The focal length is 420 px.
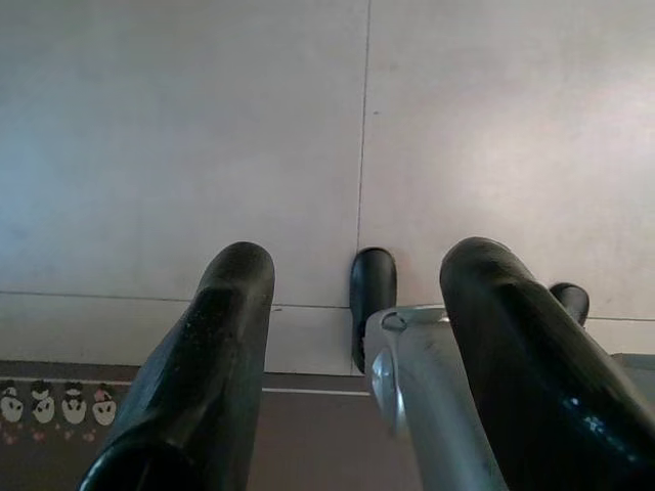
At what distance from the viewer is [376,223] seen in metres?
0.614

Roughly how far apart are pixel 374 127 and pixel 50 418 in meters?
0.645

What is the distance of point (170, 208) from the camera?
2.011 feet

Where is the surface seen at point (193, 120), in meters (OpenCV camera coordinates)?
(-0.197, -0.179, 0.597)

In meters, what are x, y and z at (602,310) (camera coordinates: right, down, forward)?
(0.411, 0.100, 0.628)

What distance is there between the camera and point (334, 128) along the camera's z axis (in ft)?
1.965

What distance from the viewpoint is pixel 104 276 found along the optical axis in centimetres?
62.3

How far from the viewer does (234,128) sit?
1.963ft

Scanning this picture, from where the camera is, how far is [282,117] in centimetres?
59.7

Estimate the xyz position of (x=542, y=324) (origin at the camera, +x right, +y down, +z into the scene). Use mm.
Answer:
(34, 13, 66)

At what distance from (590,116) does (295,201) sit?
0.445 m

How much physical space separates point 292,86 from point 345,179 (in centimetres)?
15.2

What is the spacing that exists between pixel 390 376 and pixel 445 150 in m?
0.413

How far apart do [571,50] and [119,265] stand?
28.67 inches

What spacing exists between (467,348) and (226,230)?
0.562m

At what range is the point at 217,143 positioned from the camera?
60.1 cm

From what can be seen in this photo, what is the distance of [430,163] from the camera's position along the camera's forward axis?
60.5 centimetres

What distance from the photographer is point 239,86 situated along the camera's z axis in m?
0.591
